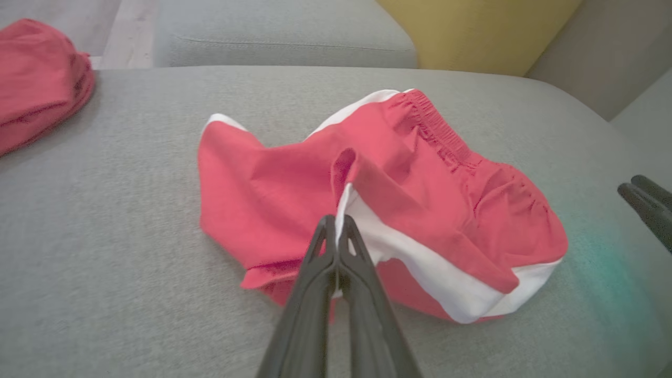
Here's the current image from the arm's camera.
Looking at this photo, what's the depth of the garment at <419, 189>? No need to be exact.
19 centimeters.

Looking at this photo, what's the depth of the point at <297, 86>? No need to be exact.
32 centimeters.

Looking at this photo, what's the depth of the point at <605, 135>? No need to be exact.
43 centimeters.

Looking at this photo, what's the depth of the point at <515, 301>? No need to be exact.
18 centimeters.

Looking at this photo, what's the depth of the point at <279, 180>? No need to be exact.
14 centimeters.

